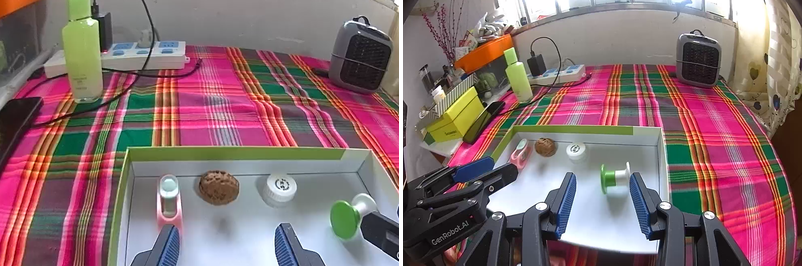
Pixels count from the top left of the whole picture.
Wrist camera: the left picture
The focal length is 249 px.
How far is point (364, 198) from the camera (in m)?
0.184
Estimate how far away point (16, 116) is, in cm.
23.3
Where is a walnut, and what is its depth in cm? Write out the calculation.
Pixel: (218, 187)
Opposite edges: (198, 180), (238, 195)
Size in pixels = √((238 - 198)² + (195 - 180)²) = 43 px
True size ≈ 3.3 cm
Distance = focal length · true size / size in pixels = 249 · 3.3 / 43 = 19.1 cm
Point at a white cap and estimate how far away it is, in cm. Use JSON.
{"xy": [279, 190], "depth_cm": 19.9}
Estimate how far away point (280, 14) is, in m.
0.512
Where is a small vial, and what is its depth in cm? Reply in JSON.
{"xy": [169, 201], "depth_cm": 17.7}
